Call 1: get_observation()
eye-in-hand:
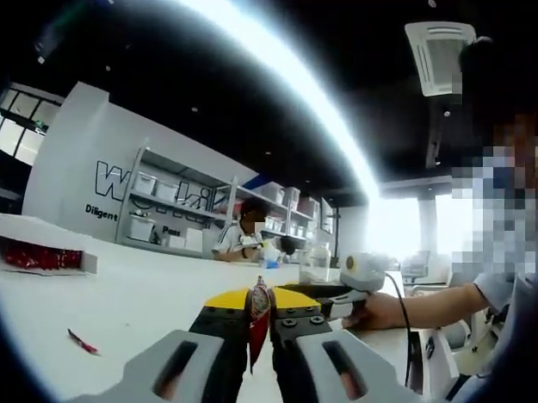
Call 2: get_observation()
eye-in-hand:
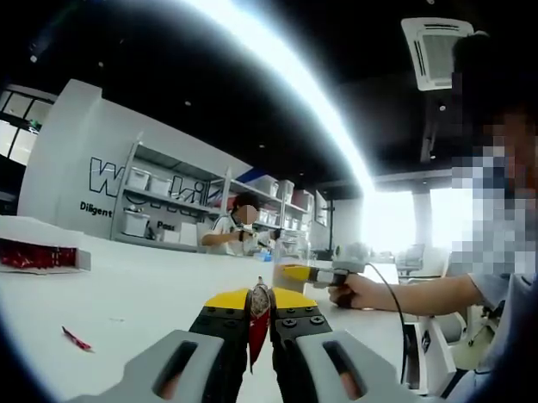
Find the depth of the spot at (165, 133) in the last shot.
Maybe 2.51 m.
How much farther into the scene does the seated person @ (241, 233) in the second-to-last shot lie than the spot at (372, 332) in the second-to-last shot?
The seated person @ (241, 233) in the second-to-last shot is 1.33 m farther back.
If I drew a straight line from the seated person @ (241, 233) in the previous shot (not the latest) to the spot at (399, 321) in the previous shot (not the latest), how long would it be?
It comes to 1.43 m.
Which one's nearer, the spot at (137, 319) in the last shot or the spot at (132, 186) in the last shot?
The spot at (137, 319) in the last shot, by the look of it.
